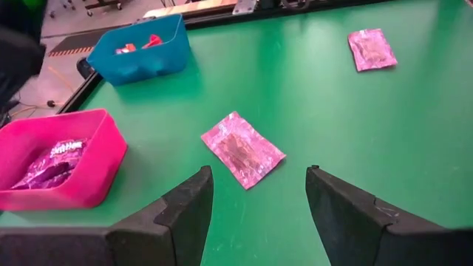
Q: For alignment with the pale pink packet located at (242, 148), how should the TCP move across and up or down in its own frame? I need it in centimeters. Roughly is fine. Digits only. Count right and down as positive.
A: -1, 7
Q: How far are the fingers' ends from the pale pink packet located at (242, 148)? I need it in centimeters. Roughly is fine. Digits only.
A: 20
